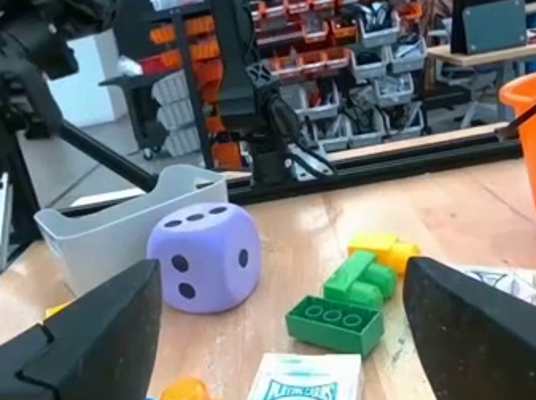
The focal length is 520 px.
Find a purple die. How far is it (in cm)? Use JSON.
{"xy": [205, 240], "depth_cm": 43.5}
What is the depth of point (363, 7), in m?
2.091
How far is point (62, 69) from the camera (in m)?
0.465
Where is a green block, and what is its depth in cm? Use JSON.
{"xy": [341, 327], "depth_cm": 37.1}
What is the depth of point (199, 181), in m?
0.636
